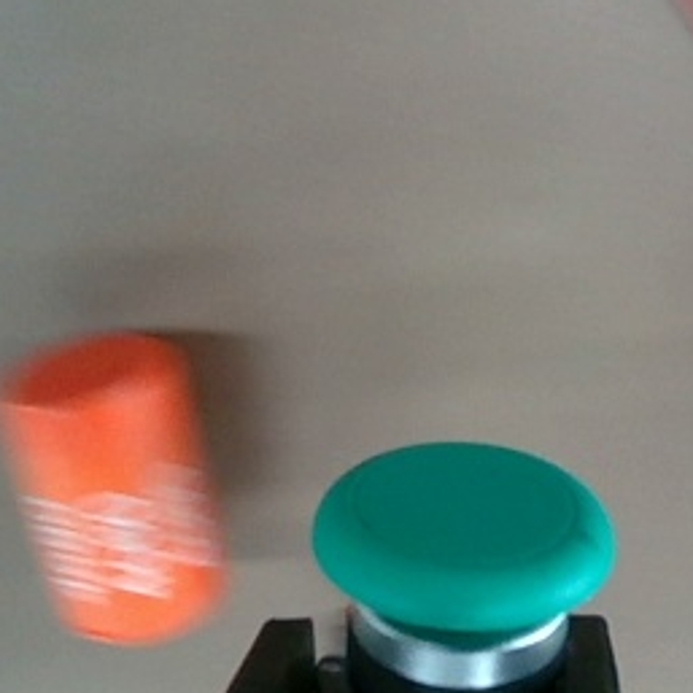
For the orange cylinder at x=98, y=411 to get to the green button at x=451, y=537, it must be dragged across the image to the right.
Pushing the orange cylinder to the green button moves it, in depth from the camera, closer
